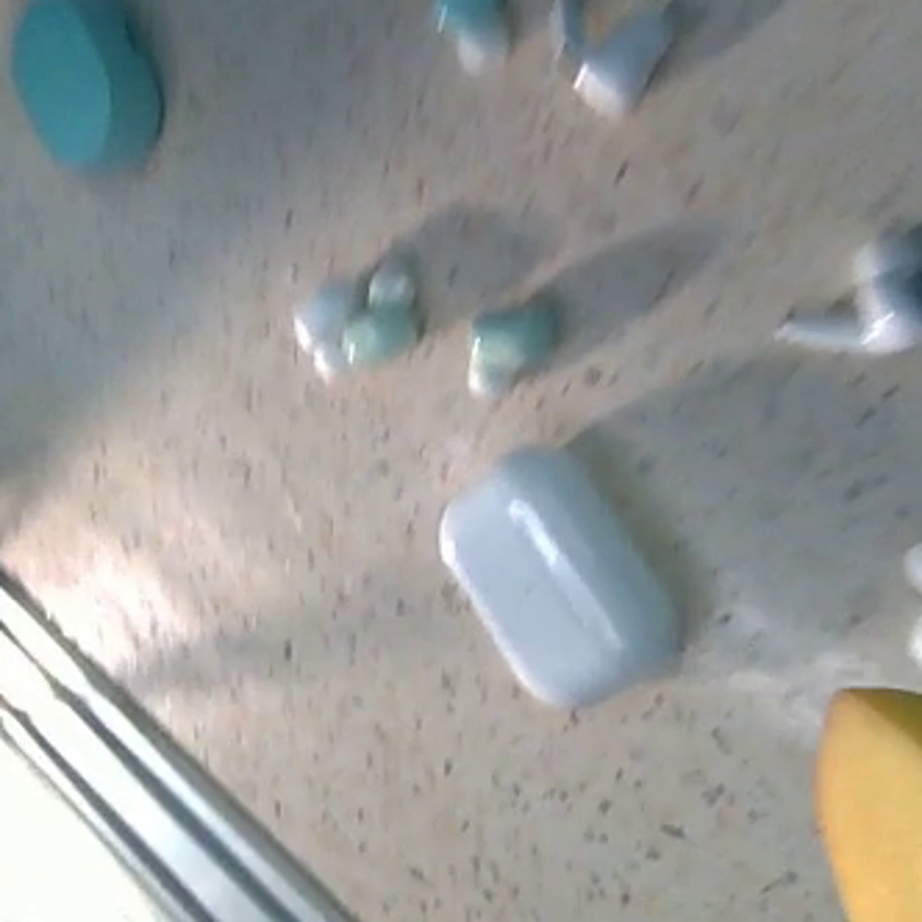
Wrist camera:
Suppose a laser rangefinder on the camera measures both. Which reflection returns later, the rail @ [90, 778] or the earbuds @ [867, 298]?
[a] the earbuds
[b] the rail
b

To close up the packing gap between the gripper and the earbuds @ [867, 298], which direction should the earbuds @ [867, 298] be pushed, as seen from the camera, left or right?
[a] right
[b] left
b

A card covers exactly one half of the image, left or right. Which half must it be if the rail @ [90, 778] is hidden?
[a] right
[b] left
b

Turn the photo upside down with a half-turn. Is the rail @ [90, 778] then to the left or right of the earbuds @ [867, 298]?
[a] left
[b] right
b

